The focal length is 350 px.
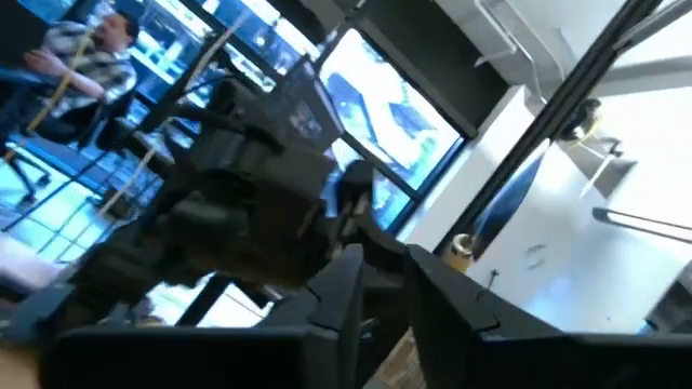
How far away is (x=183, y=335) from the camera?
1.38 inches

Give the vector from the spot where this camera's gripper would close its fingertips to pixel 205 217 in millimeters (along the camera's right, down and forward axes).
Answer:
(-115, -4, 146)

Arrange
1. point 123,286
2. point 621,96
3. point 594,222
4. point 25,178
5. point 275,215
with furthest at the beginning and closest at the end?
point 594,222
point 621,96
point 25,178
point 123,286
point 275,215

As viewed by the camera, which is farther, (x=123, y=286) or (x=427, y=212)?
(x=427, y=212)

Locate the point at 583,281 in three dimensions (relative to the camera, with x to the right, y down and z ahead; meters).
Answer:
(1.913, 0.684, 2.834)

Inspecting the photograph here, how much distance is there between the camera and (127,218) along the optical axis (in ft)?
9.17

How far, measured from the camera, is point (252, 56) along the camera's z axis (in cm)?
310.7

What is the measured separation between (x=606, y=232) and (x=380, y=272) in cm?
340.1

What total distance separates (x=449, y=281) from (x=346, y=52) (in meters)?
3.43

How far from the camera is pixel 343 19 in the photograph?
3100mm

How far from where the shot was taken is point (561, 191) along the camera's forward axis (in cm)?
314.2

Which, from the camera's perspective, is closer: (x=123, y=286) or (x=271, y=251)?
(x=271, y=251)

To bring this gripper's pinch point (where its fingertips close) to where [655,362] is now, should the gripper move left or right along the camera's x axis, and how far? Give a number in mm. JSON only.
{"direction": "right", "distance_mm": 21}

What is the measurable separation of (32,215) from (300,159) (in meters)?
2.64

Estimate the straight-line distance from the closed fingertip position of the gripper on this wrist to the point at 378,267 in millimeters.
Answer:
143

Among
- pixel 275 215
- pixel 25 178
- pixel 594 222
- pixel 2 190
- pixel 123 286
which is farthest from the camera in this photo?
pixel 594 222

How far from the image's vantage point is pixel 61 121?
2.04m

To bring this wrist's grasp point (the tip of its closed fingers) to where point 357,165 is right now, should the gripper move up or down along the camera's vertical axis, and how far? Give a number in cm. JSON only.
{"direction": "up", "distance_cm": 4.6}

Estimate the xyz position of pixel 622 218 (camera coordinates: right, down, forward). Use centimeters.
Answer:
(209.6, 16.1, 265.8)

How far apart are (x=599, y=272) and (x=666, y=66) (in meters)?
1.57

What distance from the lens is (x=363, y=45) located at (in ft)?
10.64

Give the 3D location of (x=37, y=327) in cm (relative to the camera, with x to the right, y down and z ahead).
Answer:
(-37.5, 15.6, 41.6)

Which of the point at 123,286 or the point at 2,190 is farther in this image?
the point at 2,190

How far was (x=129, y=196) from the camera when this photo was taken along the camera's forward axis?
279.8 cm

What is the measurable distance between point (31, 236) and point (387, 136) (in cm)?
276.0

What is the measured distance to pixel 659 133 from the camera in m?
2.77

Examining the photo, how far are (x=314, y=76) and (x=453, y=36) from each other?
8.829 feet
